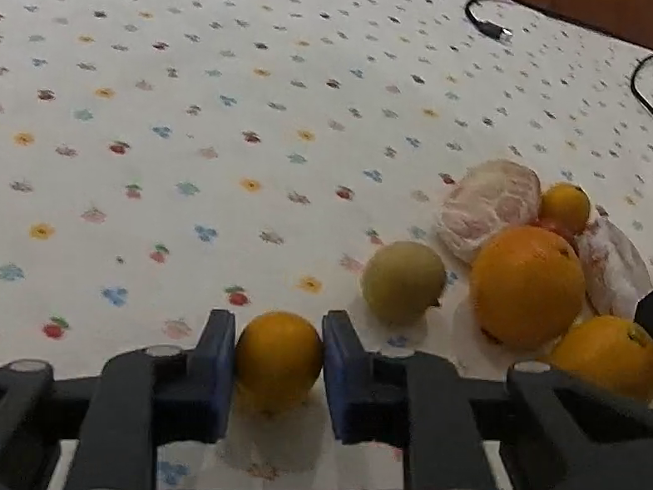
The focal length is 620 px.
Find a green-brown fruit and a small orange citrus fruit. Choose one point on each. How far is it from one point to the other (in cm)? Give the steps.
Green-brown fruit: at (406, 274), depth ~ 18.5 cm
Small orange citrus fruit: at (526, 278), depth ~ 18.5 cm
Difference across the image ~ 4.0 cm
Depth difference = 18.5 - 18.5 = 0.0 cm
Distance = sqrt(difference across the image**2 + depth difference**2) = sqrt(4.0**2 + 0.0**2) = 4.0 cm
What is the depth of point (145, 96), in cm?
26.3
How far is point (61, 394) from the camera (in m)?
0.09
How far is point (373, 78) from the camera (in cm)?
32.6
